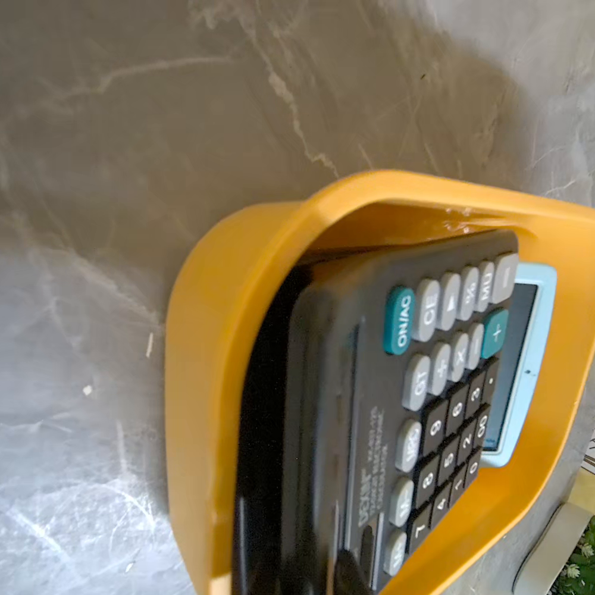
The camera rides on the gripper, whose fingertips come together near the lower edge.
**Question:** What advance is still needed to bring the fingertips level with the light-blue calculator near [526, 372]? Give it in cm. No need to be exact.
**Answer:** 14 cm.

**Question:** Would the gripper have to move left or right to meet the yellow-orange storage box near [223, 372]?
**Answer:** Left.

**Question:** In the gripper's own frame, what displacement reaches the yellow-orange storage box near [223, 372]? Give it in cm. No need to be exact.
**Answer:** Left 2 cm, up 5 cm and forward 1 cm.

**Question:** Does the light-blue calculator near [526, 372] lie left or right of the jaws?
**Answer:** Right.

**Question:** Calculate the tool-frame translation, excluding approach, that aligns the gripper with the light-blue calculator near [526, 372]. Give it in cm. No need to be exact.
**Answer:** Right 13 cm and down 3 cm.

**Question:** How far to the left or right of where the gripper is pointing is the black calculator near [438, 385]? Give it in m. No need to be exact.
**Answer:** Right 0.04 m.

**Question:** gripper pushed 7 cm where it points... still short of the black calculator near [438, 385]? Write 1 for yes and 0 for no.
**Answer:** 0

